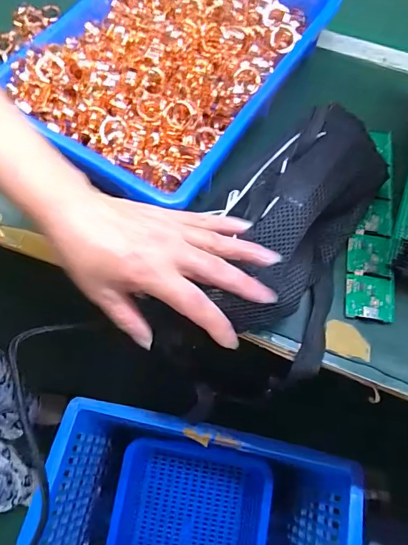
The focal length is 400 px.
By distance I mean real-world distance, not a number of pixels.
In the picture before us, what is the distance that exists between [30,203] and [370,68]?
1.615 feet

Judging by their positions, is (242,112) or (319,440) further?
(319,440)

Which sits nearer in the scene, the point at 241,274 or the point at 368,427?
the point at 241,274

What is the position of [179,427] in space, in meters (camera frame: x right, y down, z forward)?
(-0.039, 0.243, 0.635)

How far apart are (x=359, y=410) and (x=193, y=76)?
0.541 metres

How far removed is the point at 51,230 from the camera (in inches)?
10.63

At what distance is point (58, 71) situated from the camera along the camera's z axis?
409 millimetres

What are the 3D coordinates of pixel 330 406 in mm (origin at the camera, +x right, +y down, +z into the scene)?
(206, 219, 660)

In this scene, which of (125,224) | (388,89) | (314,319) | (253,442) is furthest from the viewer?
(253,442)

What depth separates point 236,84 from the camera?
399 mm

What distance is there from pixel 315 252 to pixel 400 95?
29.6 cm

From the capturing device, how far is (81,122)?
0.405m

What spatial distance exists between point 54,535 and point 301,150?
69.1 cm

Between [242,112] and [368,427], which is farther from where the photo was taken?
[368,427]

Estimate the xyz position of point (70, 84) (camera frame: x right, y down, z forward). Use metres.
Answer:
(-0.136, -0.190, 0.410)

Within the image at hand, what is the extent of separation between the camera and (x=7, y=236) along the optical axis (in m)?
0.408

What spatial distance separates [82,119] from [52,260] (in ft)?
0.475

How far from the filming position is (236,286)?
0.948 ft

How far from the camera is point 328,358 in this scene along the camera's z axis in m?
0.375

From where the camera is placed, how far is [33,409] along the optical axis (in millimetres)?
916

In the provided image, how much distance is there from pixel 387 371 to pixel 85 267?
0.923 ft

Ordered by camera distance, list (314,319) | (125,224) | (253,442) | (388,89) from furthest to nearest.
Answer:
(253,442), (388,89), (314,319), (125,224)

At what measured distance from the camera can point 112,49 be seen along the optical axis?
0.430 m
